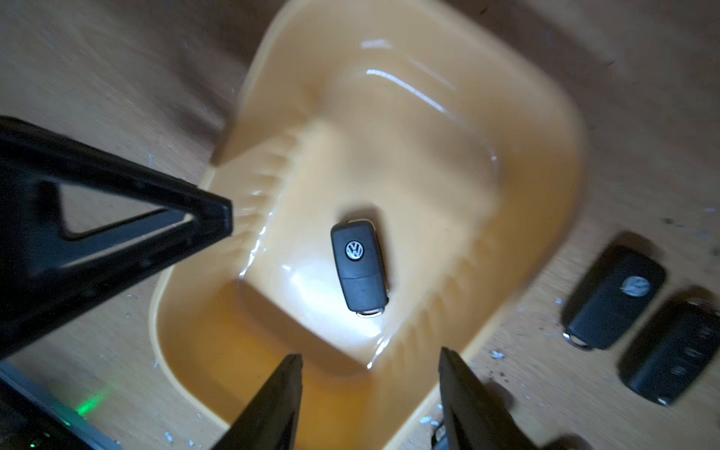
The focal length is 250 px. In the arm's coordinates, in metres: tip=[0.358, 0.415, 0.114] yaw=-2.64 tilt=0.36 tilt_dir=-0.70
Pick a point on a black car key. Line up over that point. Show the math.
Black car key: pixel (356, 247)
Spot straight below the gripper: (381, 285)
Gap right in the image ≈ -0.017 m
Gap up in the image ≈ 0.024 m
Image right, in the arm's axes = (cos(yaw), sin(yaw)) = (cos(-2.64), sin(-2.64)) = (-0.877, -0.481)
Image up, in the arm's axes = (-sin(yaw), cos(yaw)) = (0.481, -0.877)
Move = gap right * image right + gap up * image up = -0.017 * (-0.877, -0.481) + 0.024 * (0.481, -0.877) = (0.026, -0.013) m
Goal = tip + move = (0.358, 0.415) + (0.026, -0.013) = (0.384, 0.402) m
Distance to move = sqrt(0.026^2 + (-0.013)^2) = 0.029 m
Already lined up (within 0.02 m)? 0.029 >= 0.02, so no
